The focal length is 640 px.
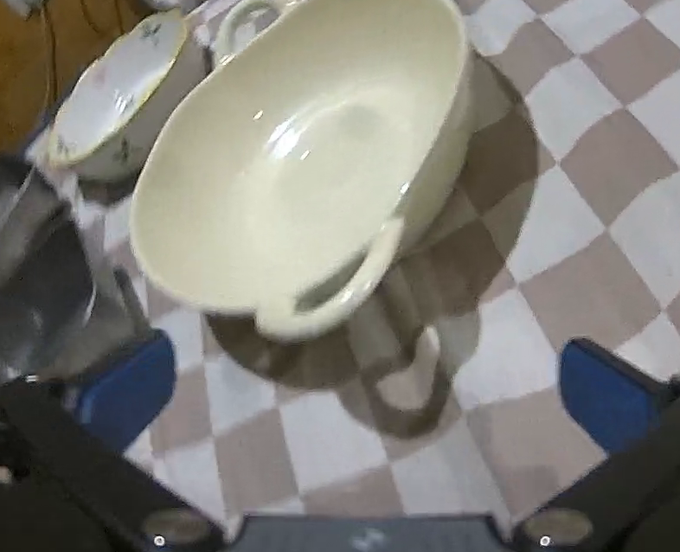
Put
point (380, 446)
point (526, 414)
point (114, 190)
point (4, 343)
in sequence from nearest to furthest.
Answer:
point (526, 414) → point (380, 446) → point (4, 343) → point (114, 190)

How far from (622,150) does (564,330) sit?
75 mm

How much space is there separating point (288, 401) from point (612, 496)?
0.211 m

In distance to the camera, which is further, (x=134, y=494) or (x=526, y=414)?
(x=526, y=414)

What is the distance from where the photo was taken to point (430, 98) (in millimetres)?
299

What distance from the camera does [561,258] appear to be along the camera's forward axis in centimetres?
22.1

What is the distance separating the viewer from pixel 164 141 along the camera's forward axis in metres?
0.342

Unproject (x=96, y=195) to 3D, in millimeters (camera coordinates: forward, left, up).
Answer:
(468, 188, 58)

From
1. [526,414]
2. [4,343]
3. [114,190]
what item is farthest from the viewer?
[114,190]

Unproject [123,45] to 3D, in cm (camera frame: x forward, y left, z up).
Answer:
(52.0, 19.4, 19.9)

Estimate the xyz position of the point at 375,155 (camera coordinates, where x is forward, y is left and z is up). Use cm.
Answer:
(30.4, -1.7, 5.8)

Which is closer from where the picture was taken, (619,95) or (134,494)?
(134,494)

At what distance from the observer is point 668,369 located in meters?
0.179

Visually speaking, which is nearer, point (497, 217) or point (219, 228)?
point (497, 217)

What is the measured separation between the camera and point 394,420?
0.763 ft

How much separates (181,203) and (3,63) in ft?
3.579

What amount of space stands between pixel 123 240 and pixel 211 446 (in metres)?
0.186

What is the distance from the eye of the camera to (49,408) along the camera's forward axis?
83 mm

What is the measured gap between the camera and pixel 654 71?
23.2cm

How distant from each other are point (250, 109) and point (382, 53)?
3.37 inches

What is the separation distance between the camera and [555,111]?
0.253 m

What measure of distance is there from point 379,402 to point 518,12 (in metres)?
0.202

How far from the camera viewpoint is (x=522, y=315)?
0.220 m
